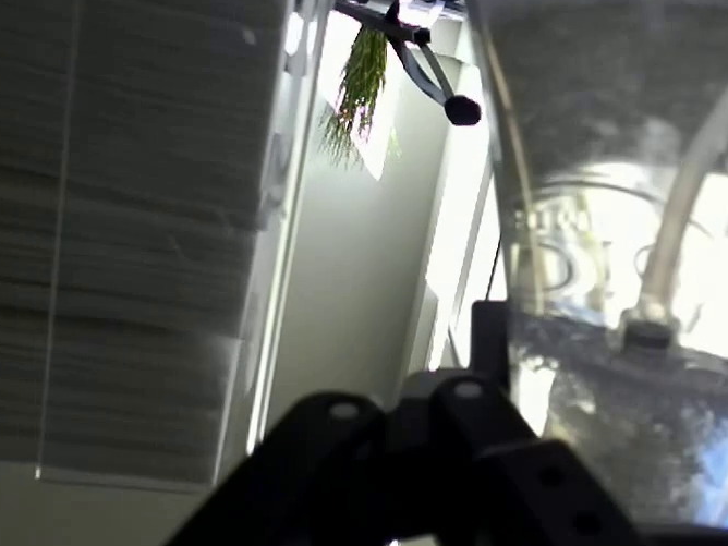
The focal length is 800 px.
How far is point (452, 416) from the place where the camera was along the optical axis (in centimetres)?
11.6

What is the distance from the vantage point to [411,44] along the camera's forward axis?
0.831 metres

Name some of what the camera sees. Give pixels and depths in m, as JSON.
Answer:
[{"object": "pump bottle", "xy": [701, 191], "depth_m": 0.132}]

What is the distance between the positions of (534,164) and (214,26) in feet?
0.282

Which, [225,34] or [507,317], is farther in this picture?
[225,34]

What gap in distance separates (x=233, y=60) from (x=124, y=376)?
0.083m

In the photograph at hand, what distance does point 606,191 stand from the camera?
0.449ft

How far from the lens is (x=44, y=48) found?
0.185 meters

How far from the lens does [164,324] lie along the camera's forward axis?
20.7 cm

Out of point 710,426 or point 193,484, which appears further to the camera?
point 193,484

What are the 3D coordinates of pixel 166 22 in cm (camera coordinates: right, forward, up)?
(-4.3, 18.4, 5.5)

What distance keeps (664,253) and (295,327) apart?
6.577ft

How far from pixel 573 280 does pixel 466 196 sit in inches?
69.21

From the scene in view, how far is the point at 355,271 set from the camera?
2.098m

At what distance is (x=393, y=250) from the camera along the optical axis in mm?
2091

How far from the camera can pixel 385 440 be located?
0.119 metres

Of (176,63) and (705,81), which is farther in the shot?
(176,63)

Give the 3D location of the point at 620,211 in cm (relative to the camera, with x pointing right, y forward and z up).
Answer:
(4.6, 13.7, 1.1)
